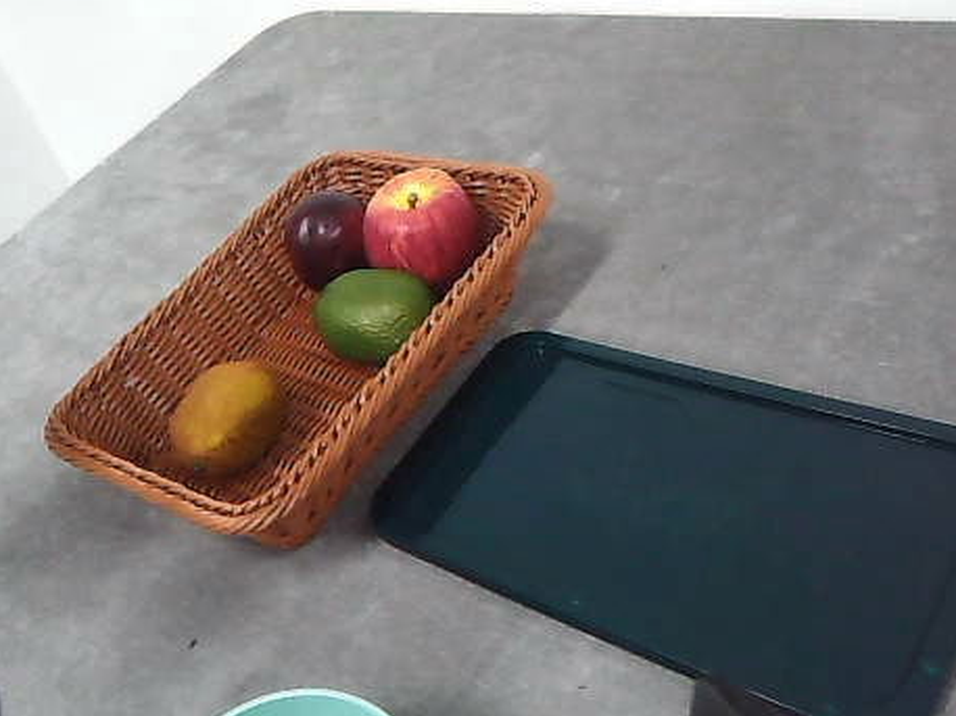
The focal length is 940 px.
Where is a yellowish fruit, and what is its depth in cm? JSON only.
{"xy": [224, 416], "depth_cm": 51.0}
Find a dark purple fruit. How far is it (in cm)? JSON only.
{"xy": [328, 236], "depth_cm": 57.4}
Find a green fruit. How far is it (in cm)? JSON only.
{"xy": [372, 312], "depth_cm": 52.2}
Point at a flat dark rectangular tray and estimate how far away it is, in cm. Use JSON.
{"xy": [704, 524], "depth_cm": 43.4}
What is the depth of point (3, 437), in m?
0.66
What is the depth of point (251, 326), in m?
0.62
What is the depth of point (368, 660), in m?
0.45
